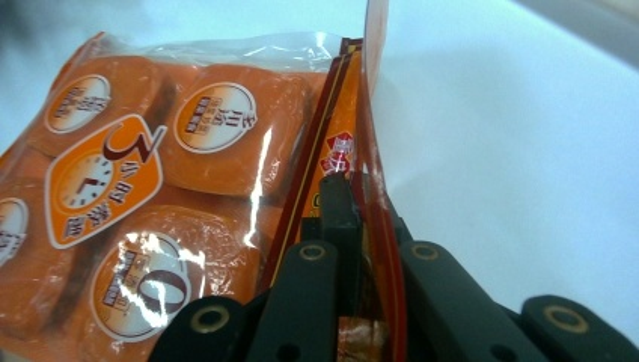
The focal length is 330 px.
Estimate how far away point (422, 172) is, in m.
0.138
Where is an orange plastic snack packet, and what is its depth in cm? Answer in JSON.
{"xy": [238, 115], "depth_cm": 13.3}
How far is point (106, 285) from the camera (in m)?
0.113
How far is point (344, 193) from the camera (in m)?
0.093
